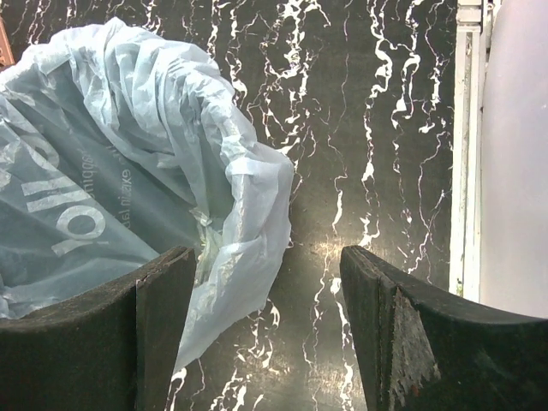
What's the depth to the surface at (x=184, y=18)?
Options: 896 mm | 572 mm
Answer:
572 mm
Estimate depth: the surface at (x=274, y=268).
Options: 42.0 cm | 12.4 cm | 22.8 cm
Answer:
22.8 cm
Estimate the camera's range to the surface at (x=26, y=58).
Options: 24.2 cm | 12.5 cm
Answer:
24.2 cm
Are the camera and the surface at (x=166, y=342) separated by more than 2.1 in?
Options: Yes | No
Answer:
Yes
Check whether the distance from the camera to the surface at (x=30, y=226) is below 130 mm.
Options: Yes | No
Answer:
No
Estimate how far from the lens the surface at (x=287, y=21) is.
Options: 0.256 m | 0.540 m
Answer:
0.540 m
